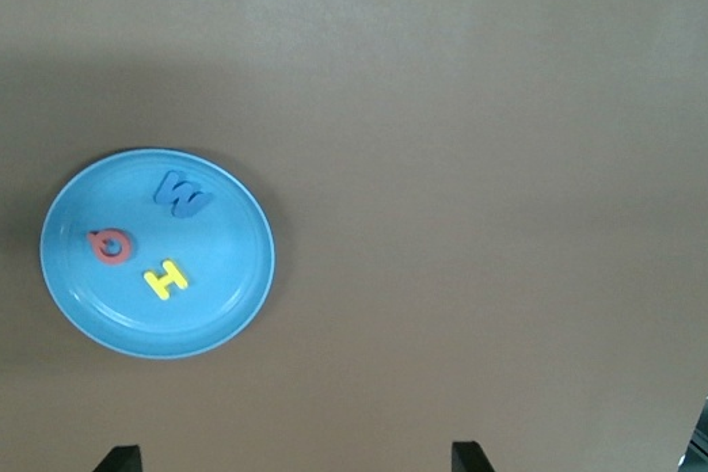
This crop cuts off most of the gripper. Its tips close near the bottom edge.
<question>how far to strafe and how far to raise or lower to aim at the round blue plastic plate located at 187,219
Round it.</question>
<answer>left: 12 cm, up: 6 cm</answer>
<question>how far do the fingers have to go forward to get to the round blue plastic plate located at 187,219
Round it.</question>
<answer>32 cm</answer>
